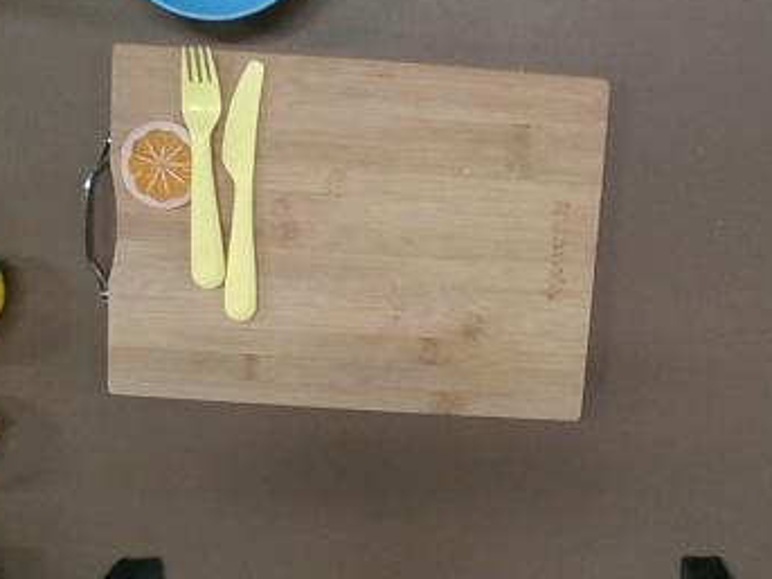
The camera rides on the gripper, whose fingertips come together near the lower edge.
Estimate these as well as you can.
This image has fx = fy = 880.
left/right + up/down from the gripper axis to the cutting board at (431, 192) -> Go 2.3 centimetres to the left and 6.1 centimetres up.
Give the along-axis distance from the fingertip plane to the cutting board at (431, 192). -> Something like 43.1 centimetres.
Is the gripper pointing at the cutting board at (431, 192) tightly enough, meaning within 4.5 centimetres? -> nope
